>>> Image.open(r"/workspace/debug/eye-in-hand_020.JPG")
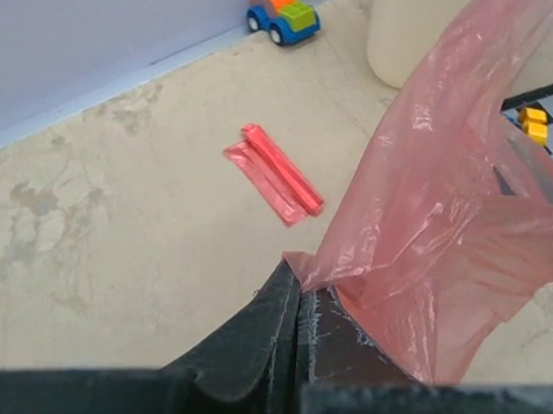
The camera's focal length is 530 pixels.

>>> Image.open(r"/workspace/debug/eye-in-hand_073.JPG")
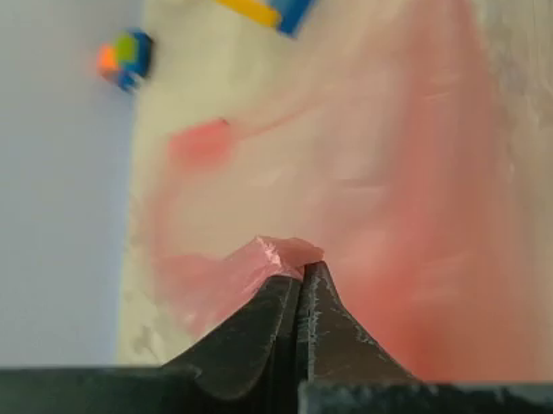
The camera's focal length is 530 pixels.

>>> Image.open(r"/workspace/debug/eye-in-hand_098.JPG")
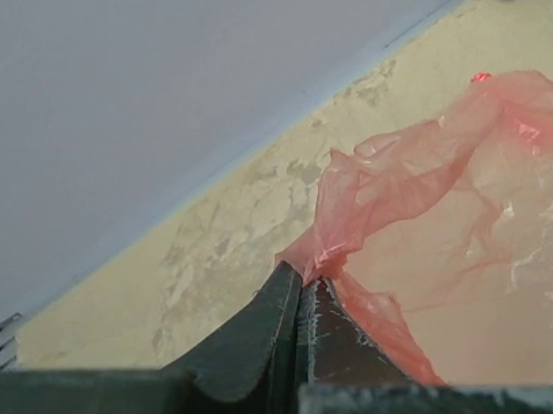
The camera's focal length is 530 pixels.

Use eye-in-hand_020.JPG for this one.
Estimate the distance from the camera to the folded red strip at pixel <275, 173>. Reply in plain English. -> Looking through the camera, the folded red strip at pixel <275, 173> is about 545 millimetres away.
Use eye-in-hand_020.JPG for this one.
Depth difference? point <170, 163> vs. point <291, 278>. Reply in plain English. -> How much farther point <170, 163> is than point <291, 278> from the camera: 427 millimetres.
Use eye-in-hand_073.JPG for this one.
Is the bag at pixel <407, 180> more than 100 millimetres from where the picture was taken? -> yes
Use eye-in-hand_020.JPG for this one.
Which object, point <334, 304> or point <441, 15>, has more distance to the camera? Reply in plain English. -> From the camera's viewpoint, the farther of point <334, 304> and point <441, 15> is point <441, 15>.
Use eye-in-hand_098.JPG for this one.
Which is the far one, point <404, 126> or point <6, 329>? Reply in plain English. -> Of point <404, 126> and point <6, 329>, the more remote from the camera is point <6, 329>.
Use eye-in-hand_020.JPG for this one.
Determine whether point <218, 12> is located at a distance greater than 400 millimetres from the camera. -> yes
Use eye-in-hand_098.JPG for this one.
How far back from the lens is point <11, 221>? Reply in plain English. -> The camera depth at point <11, 221> is 636 millimetres.
